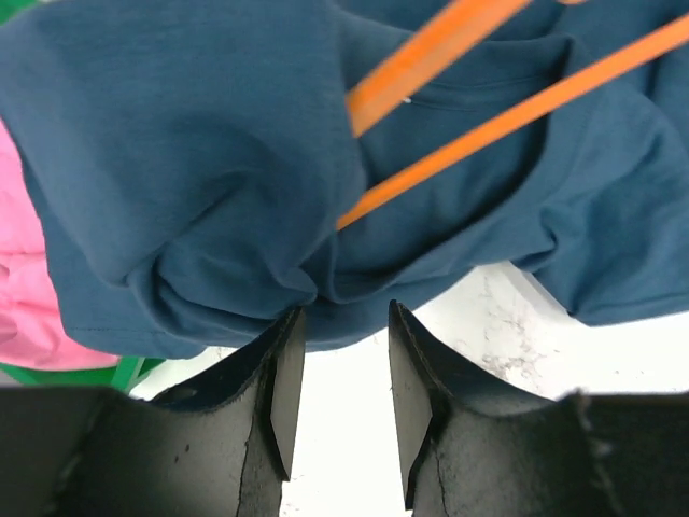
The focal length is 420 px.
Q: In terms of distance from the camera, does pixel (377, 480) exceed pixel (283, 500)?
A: Yep.
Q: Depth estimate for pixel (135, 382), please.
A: Looking through the camera, pixel (135, 382) is about 32.2 cm away.
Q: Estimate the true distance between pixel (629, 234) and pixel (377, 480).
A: distance from pixel (629, 234) to pixel (377, 480) is roughly 24.6 cm
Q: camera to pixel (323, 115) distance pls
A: Pixel (323, 115) is at a depth of 8.9 cm.
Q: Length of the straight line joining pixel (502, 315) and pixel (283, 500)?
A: Straight-line distance, pixel (502, 315) to pixel (283, 500): 21.4 cm.
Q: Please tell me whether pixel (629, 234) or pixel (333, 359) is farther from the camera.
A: Of pixel (629, 234) and pixel (333, 359), the more remote from the camera is pixel (333, 359).
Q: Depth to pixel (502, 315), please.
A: The camera sees pixel (502, 315) at a depth of 27.9 cm.
